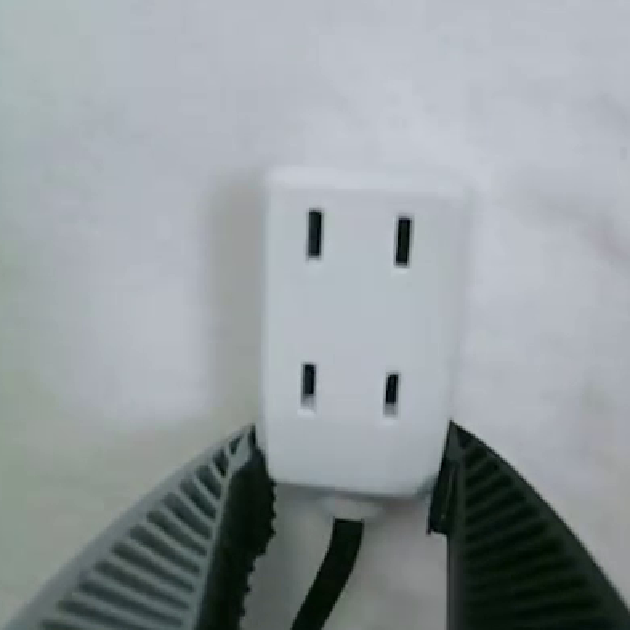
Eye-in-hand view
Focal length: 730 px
In real life, the white outlet block @ (364, 260) is about 4.8 cm long.
From where the picture was taken, the white outlet block @ (364, 260) is about 9.9 cm away.
The white outlet block @ (364, 260) measures 2.7 cm across.
